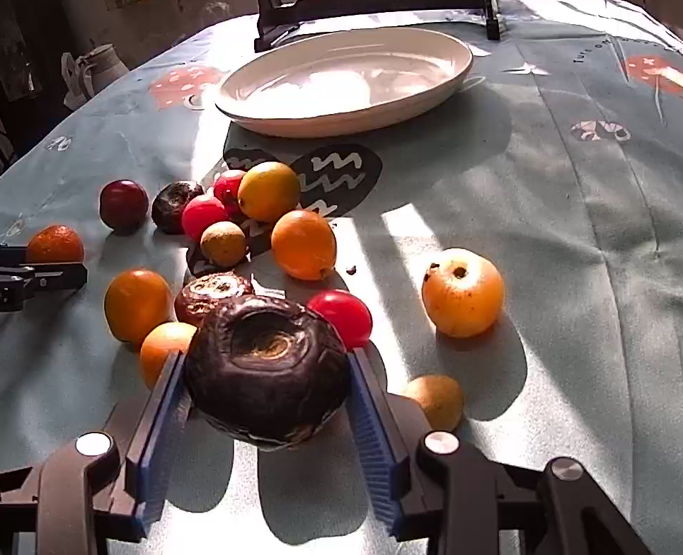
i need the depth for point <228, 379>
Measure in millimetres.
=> Roughly 102 mm
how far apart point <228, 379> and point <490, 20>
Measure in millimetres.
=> Roughly 574 mm
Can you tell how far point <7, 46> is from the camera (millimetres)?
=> Roughly 1211 mm
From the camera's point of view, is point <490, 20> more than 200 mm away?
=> Yes
